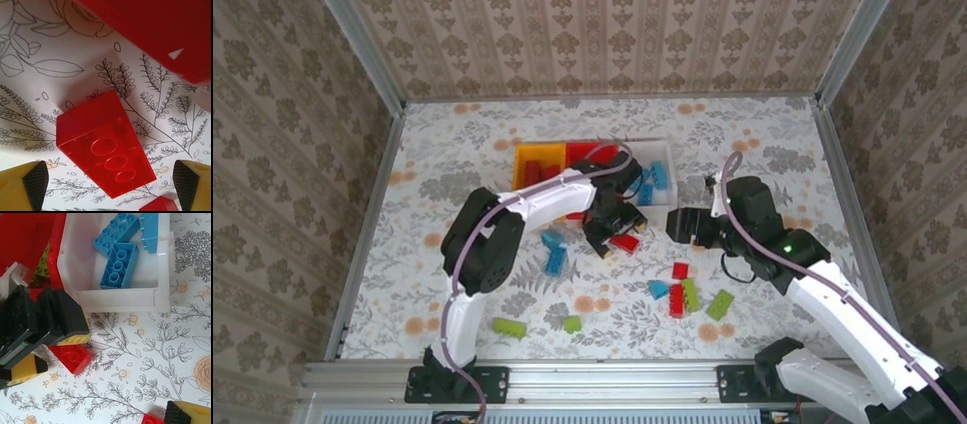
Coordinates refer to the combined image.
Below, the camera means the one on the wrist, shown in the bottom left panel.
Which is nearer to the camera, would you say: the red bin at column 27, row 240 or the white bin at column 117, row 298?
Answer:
Going with the white bin.
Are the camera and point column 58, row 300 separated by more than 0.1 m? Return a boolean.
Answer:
true
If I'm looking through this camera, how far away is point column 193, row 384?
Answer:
Point column 193, row 384 sits about 24.9 cm away.
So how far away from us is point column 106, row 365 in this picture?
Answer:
Estimated at 28.6 cm.
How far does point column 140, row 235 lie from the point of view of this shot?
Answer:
Approximately 32.4 cm.
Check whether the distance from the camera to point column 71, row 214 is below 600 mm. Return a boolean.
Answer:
true
